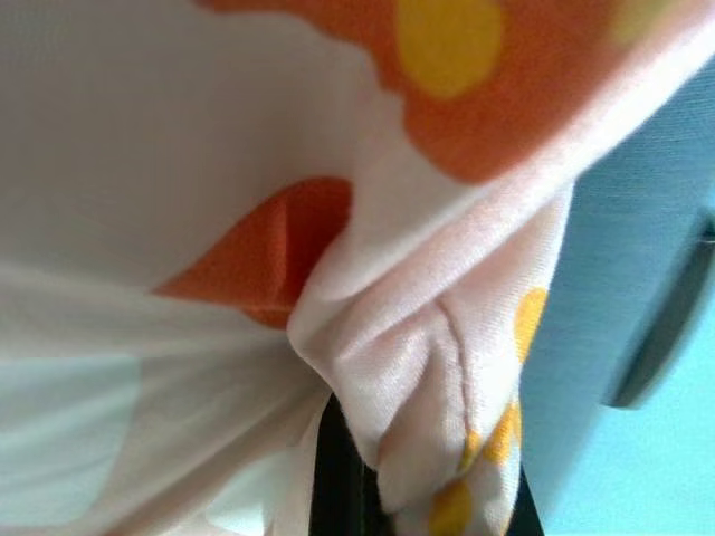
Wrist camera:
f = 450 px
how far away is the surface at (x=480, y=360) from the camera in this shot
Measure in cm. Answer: around 6.2 centimeters
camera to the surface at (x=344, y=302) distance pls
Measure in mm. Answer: around 64 millimeters
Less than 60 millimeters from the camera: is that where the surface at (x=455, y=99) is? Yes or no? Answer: no
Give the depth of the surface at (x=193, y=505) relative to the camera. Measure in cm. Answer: around 10.8 centimeters
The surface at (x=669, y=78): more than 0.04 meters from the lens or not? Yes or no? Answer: yes
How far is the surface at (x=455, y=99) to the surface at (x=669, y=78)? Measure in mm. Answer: around 37 millimeters
